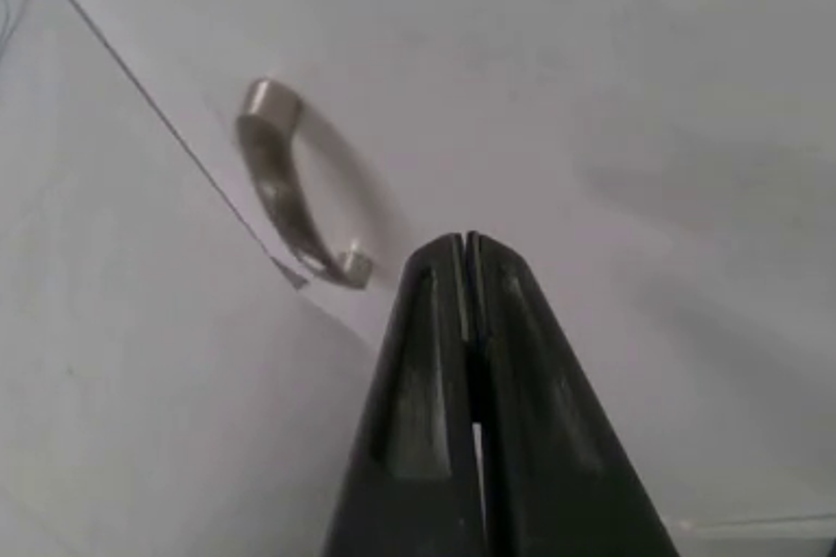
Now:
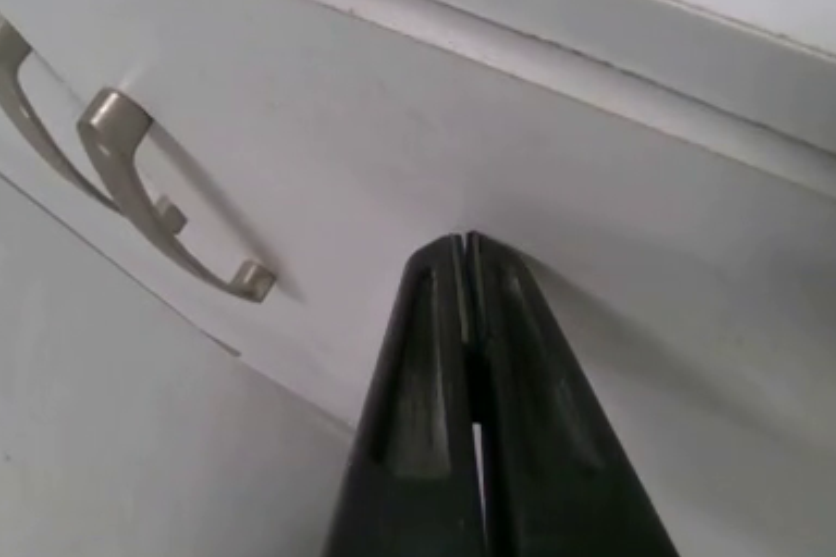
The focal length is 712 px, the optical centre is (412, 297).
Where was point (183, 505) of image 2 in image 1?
[236, 429]
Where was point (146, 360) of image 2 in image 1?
[209, 287]
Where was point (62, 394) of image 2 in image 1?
[125, 315]
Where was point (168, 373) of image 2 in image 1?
[229, 301]
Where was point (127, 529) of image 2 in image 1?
[180, 447]
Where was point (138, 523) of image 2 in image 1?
[191, 442]
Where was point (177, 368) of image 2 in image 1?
[238, 298]
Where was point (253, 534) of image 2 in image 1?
[302, 461]
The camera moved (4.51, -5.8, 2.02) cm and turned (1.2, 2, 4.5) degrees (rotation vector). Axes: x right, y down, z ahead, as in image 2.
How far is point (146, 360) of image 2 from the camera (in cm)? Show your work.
In image 1: (209, 287)
Lens distortion: small
With the camera's turn undone = (209, 287) rotated by (-1.2, -2, -4.5) degrees = (182, 319)
Parallax in y = 319 - 360 = -41 px
Pixels from centre = 319 - 297 = 22 px
Depth = (focal length * move down - pixels from centre * move ahead) / parallax = (712 * (-5.8) - 22 * 2.02) / (-41) = (-4129.6 - 44.44) / (-41) = -4174.04 / (-41) = 101.8 cm
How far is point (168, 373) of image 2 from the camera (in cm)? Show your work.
In image 1: (229, 301)
Lens distortion: small
With the camera's turn undone = (229, 301) rotated by (-1.2, -2, -4.5) degrees = (204, 331)
Parallax in y = 331 - 373 = -42 px
Pixels from centre = 331 - 297 = 34 px
Depth = (focal length * move down - pixels from centre * move ahead) / parallax = (712 * (-5.8) - 34 * 2.02) / (-42) = (-4129.6 - 68.68) / (-42) = -4198.28 / (-42) = 100.0 cm
